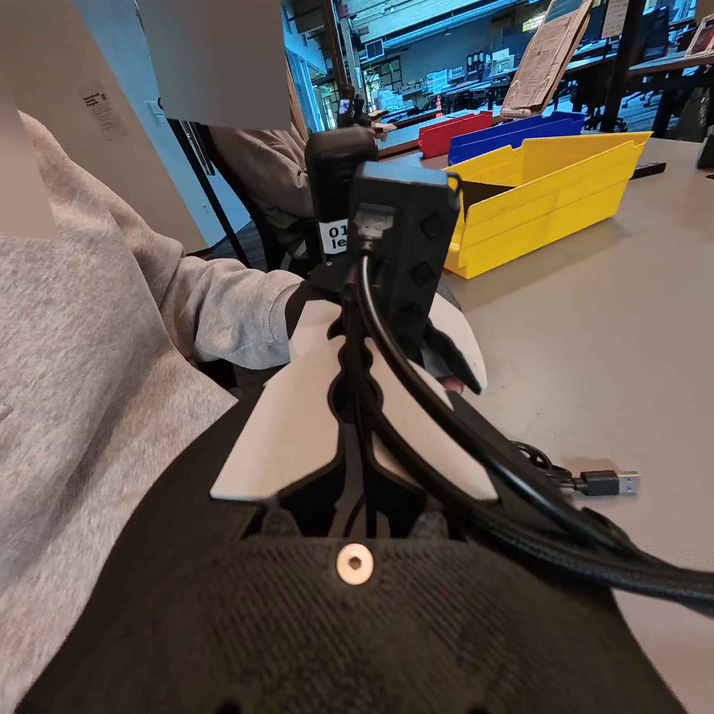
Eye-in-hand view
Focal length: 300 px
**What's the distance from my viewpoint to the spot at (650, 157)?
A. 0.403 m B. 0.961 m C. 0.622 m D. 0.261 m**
C. 0.622 m

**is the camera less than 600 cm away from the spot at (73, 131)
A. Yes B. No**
A. Yes

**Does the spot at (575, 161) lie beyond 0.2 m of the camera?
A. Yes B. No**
A. Yes

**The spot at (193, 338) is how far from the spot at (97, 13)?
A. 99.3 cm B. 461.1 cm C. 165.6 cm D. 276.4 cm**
B. 461.1 cm

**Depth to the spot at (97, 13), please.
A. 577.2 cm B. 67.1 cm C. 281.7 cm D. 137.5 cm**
C. 281.7 cm

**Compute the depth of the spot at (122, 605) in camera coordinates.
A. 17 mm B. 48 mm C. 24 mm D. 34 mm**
B. 48 mm

